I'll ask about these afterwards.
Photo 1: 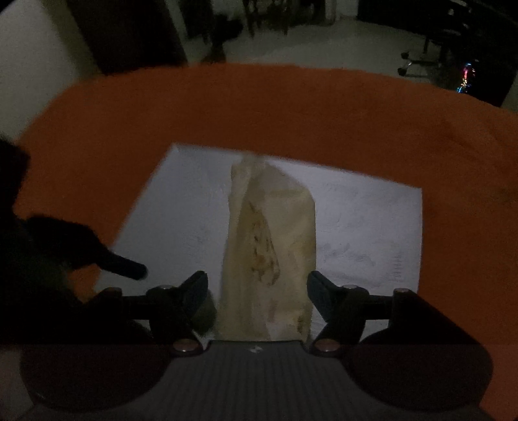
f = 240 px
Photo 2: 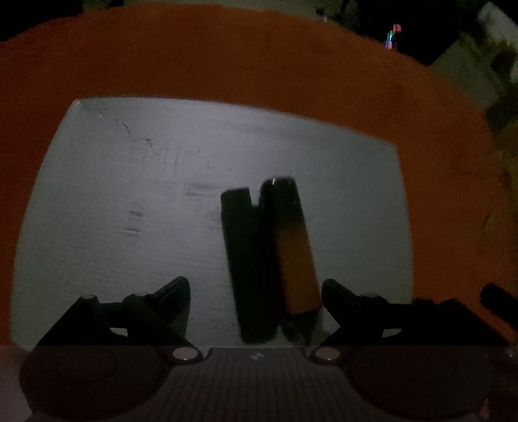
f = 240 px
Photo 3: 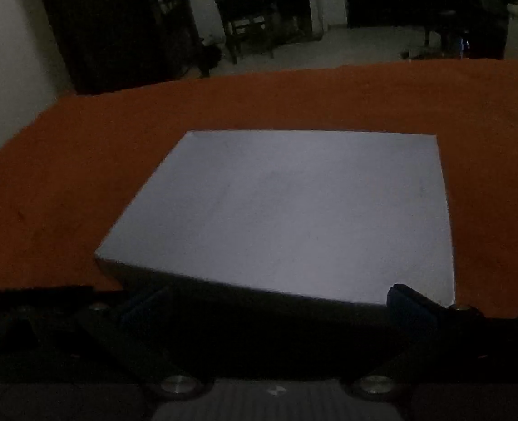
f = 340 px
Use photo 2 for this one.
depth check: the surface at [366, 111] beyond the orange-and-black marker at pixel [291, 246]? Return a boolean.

true

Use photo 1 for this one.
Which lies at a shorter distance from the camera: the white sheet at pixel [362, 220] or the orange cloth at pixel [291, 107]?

the white sheet

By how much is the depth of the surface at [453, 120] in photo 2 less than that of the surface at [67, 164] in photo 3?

48.3 cm

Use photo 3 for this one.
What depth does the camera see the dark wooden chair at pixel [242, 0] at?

234.2 cm

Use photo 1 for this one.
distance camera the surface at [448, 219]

24.0 cm

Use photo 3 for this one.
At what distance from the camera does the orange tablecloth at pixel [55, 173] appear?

80.8 cm

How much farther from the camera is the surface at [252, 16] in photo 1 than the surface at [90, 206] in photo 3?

105.6 cm

